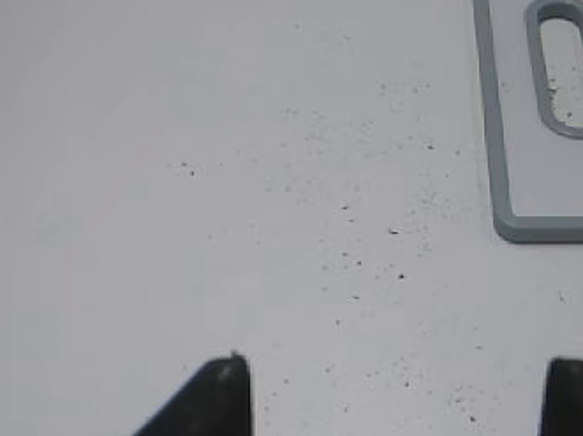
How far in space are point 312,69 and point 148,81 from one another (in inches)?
3.59

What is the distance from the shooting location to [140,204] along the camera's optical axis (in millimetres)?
437

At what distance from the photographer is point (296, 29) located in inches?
19.90

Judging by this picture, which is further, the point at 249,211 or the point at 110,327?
the point at 249,211

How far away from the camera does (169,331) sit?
0.391 meters

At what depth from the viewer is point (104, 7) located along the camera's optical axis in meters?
0.534

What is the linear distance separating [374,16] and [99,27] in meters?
0.162

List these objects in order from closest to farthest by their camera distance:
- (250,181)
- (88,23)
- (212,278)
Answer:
(212,278) → (250,181) → (88,23)

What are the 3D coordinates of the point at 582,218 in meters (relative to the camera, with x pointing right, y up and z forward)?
(0.136, -0.001, 0.395)

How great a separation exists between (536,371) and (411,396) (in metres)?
0.054

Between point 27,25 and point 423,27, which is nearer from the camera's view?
point 423,27

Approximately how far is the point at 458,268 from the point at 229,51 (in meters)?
0.195

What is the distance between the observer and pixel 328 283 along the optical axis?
0.397 m

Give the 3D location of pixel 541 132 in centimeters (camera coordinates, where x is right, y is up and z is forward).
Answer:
(12.8, 4.4, 43.0)

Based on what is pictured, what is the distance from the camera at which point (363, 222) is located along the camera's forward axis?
1.364 feet

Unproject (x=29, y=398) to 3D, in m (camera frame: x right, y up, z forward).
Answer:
(-0.109, -0.075, 0.379)

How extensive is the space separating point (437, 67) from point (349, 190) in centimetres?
9.9

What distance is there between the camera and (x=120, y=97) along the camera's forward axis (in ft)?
1.591

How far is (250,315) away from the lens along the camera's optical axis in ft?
1.285

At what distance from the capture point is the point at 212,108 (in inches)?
18.63

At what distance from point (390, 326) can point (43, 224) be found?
0.584 feet

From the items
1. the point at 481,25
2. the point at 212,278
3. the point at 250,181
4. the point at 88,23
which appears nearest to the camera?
the point at 212,278
